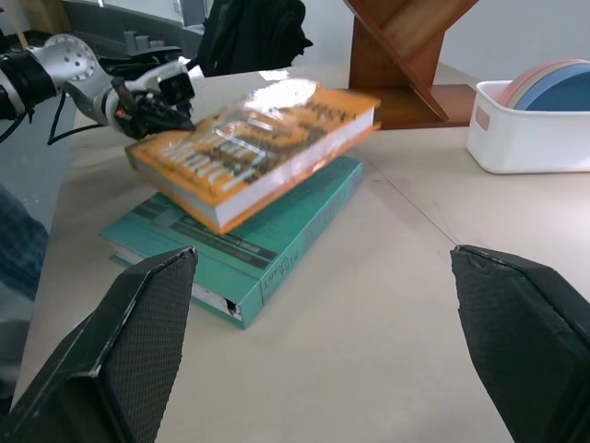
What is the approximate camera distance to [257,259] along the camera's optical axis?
31.0cm

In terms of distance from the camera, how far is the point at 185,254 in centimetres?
9.6

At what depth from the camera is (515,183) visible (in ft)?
1.43

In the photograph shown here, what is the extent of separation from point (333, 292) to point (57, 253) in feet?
0.94

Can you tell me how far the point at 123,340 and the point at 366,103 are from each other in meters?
0.39

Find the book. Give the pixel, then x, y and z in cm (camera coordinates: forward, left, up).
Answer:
[257,148], at (35.7, 3.0, 7.2)

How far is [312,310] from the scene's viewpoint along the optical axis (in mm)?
303

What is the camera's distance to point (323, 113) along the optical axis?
39.9cm

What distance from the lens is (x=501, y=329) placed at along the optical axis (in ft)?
0.25

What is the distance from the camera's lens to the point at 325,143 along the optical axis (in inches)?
14.26

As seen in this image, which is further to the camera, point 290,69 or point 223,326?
point 290,69

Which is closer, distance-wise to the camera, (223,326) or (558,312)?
(558,312)

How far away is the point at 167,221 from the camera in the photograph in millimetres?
354

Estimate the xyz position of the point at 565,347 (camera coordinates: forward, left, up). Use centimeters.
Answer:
(5.9, -4.5, -2.0)

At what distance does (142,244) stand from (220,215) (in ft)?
0.28

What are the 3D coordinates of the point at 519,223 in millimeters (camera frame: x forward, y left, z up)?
(376, -239, -2)

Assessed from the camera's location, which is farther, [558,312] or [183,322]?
[183,322]
